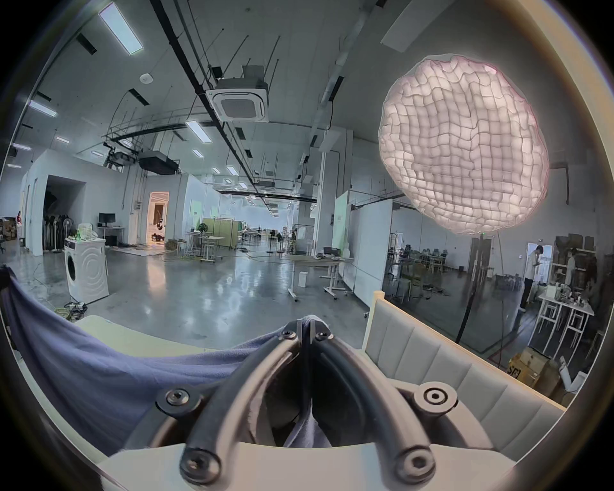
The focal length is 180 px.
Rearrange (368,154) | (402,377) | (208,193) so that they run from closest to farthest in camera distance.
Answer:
(402,377)
(368,154)
(208,193)

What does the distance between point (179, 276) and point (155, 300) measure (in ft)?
4.714

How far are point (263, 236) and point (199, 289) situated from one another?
13.136 ft

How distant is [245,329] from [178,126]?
512.4 centimetres

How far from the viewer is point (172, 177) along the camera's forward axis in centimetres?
534.2

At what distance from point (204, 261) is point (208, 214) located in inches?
84.76

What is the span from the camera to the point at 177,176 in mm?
5390

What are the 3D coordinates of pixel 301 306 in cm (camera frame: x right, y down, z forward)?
(-10.5, 110.6, 322.1)

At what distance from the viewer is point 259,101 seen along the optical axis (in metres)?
2.243

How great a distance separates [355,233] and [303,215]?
330.9cm

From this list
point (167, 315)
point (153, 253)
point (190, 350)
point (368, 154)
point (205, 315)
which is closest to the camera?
point (190, 350)

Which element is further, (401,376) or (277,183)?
(277,183)

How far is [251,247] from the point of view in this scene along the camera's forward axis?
6748 millimetres

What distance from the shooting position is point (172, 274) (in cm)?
343.0

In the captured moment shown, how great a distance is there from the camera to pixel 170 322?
1.746 m

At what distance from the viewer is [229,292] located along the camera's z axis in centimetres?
324.1

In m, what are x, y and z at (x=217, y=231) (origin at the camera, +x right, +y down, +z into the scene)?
(-3.349, -0.549, 6.295)

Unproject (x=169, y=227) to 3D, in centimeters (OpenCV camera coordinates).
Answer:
(-503.0, -66.2, 538.7)

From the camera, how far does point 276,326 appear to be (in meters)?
2.328

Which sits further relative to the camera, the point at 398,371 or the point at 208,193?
the point at 208,193

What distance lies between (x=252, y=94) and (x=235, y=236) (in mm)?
5149

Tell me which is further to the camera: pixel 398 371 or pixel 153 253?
pixel 153 253

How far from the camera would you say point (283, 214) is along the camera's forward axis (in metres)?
7.079
